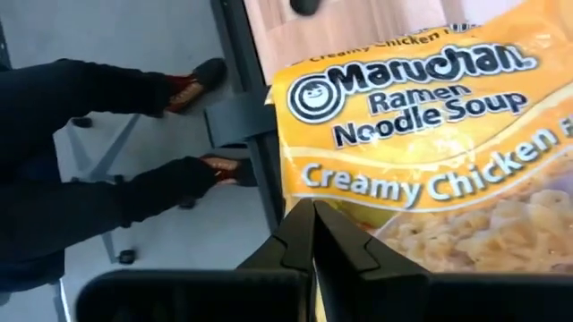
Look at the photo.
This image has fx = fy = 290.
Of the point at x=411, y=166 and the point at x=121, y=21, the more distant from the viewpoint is the point at x=121, y=21.
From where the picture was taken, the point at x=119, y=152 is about 45.8 in away.
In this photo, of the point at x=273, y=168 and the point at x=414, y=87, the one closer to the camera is the point at x=414, y=87.
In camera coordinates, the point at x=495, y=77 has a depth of 4.3 in.
